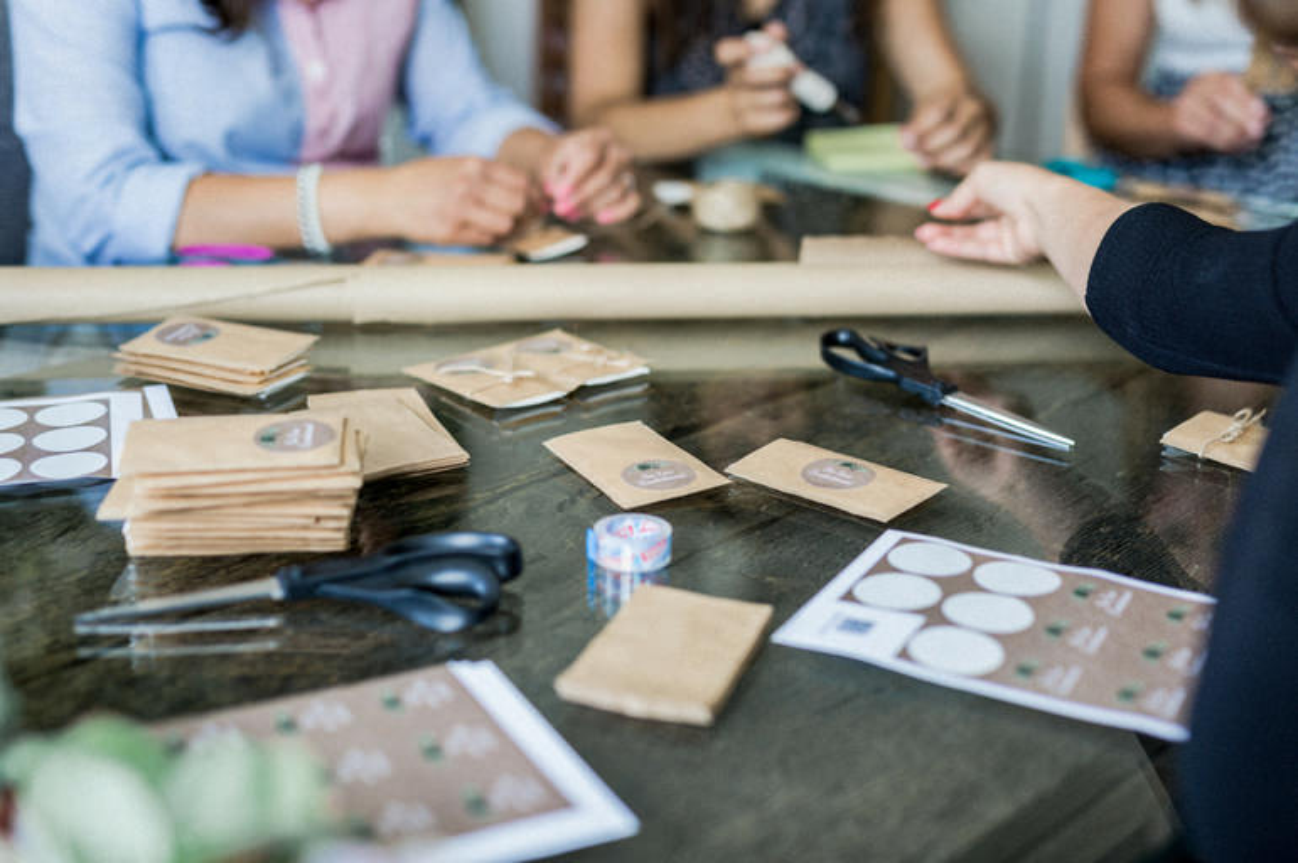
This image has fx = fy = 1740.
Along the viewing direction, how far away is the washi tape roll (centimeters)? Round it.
around 84 centimetres

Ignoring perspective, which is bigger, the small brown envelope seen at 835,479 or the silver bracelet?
the small brown envelope

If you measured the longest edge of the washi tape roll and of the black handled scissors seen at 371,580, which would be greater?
the black handled scissors

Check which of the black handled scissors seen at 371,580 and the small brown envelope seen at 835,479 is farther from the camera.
the small brown envelope

